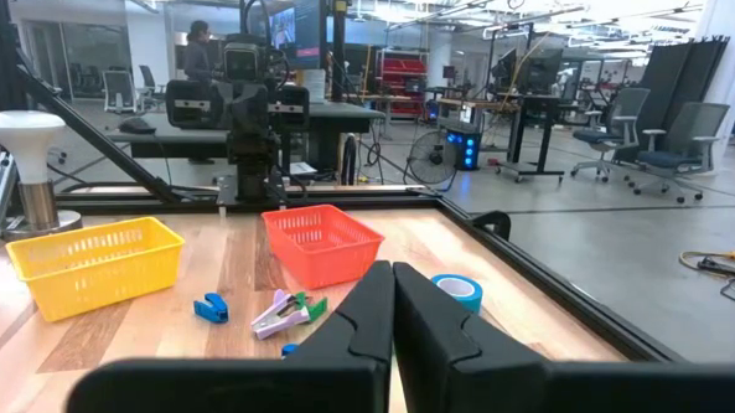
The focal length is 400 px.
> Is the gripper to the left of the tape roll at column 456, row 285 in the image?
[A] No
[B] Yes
B
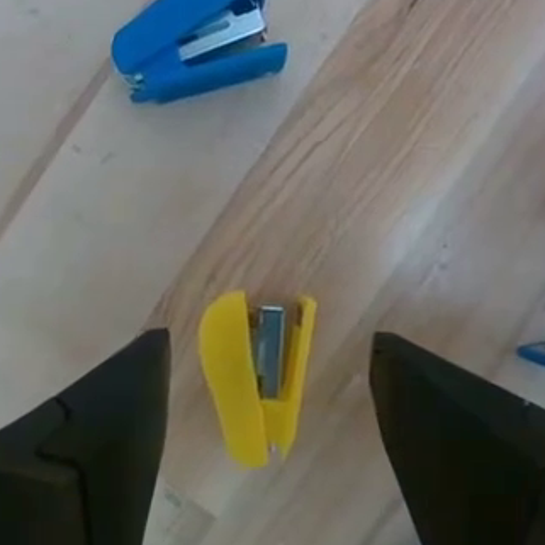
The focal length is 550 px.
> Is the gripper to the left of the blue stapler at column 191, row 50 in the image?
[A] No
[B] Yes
A
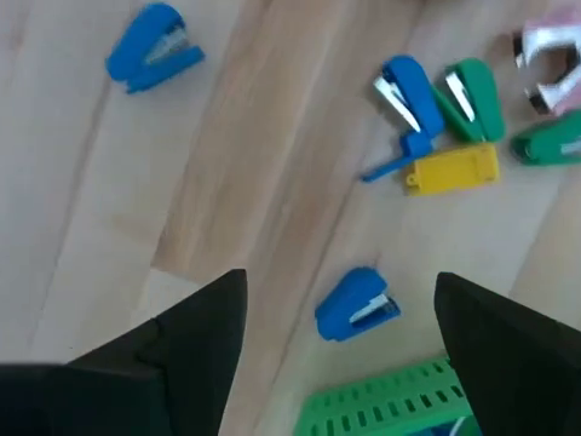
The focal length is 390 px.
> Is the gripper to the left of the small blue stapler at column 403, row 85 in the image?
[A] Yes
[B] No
A
